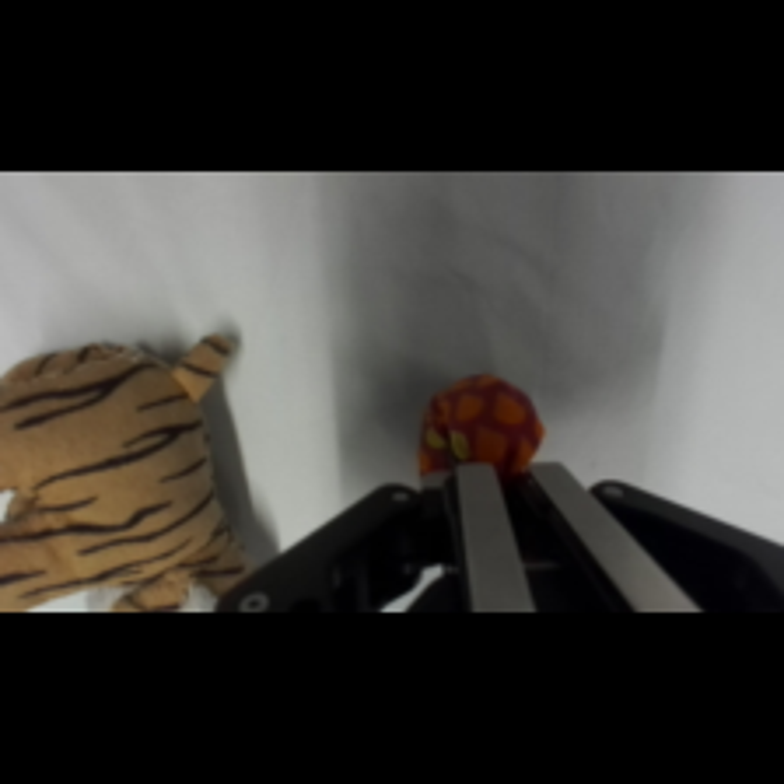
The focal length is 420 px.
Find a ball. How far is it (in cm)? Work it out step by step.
Position in the image: (481, 425)
Opposite edges: (421, 425), (540, 425)
Span in the image = 540 - 421 = 119 px
Physical span ≈ 3.8 cm
Depth = focal length * physical span / span in the image = 420 * 3.8 / 119 = 13.4 cm
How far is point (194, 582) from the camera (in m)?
0.144
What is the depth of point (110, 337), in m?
0.165
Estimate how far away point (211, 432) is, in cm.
17.4
